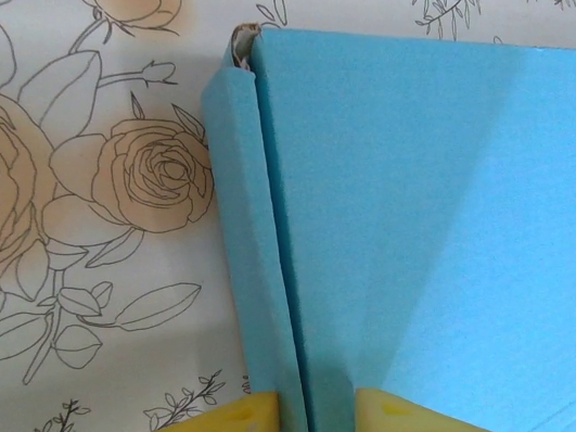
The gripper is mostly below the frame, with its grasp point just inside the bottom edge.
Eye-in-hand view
What does the arm have to do, in the gripper's frame, to bring its fingertips to the paper box at column 447, row 213? Reply in plain English.
Answer: 34 millimeters to the right, 34 millimeters up and 33 millimeters forward.
